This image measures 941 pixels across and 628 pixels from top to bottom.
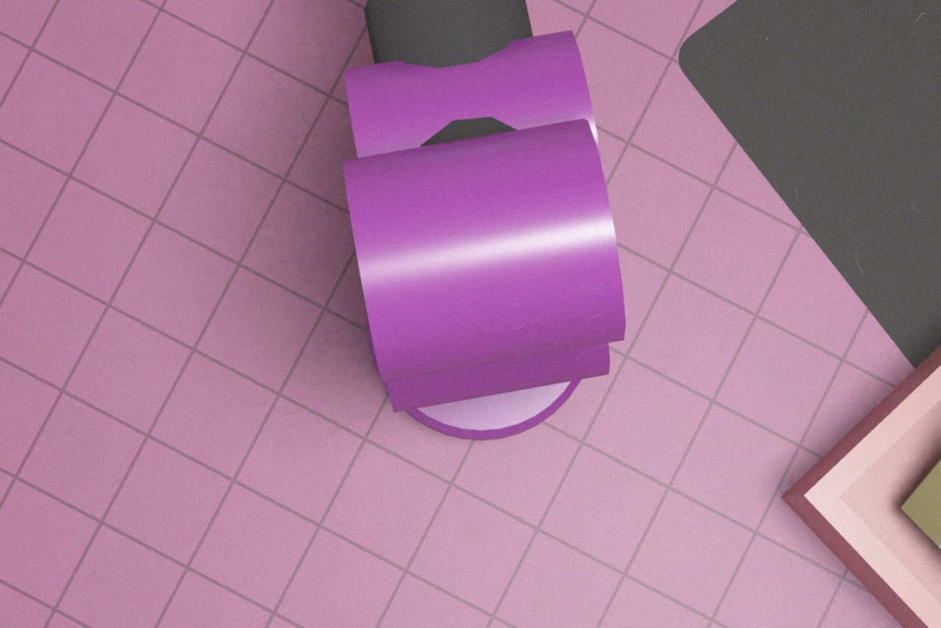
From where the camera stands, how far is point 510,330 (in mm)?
784

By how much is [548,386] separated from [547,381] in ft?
0.459

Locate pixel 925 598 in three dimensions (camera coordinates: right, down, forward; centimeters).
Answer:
(21.4, 13.4, 99.2)

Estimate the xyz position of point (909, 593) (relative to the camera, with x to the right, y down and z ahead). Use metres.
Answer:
(0.206, 0.132, 0.992)

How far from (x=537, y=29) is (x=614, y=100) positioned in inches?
2.16

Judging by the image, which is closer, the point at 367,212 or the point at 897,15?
the point at 367,212

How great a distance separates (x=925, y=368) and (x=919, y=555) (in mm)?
98

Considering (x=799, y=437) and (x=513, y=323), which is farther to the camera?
(x=799, y=437)

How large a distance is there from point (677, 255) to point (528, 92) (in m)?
0.272

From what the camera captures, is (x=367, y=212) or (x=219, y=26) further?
(x=219, y=26)

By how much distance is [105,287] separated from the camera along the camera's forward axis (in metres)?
1.081

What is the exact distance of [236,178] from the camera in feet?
3.565

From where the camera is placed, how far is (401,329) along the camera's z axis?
77.5 cm

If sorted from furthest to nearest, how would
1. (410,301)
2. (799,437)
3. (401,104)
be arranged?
(799,437), (401,104), (410,301)

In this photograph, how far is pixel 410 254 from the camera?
2.521 ft

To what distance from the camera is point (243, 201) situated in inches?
42.74

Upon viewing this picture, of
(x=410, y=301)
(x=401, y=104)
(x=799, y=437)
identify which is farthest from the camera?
(x=799, y=437)

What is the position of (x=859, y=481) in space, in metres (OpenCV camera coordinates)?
(0.197, 0.085, 1.069)

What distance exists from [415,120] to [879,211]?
347 mm

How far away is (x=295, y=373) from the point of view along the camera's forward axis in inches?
42.40

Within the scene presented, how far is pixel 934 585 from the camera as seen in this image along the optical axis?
3.491ft

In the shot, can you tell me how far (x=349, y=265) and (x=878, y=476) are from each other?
290mm

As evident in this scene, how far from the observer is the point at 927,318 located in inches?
42.53
